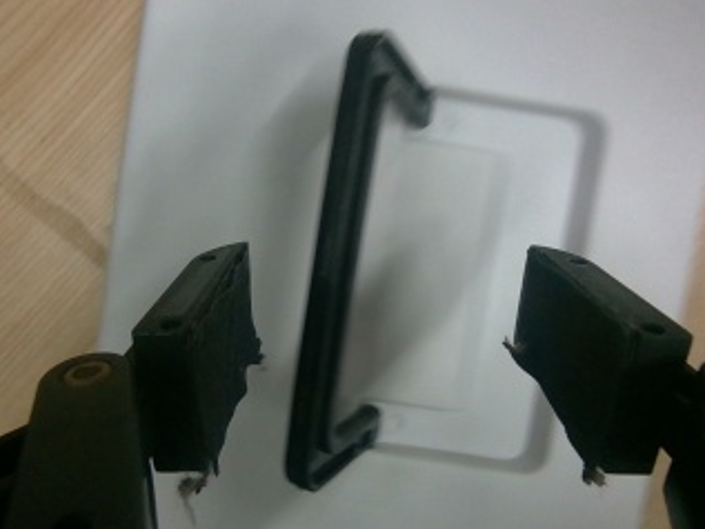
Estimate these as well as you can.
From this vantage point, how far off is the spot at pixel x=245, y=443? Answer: I'd say 0.164m.
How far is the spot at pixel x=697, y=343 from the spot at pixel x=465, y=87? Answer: approx 0.122m
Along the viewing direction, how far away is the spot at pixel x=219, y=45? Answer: The camera is 0.159m from the spot at pixel x=219, y=45.
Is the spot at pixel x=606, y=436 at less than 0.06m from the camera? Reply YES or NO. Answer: NO
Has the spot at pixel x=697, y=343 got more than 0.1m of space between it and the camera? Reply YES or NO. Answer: YES
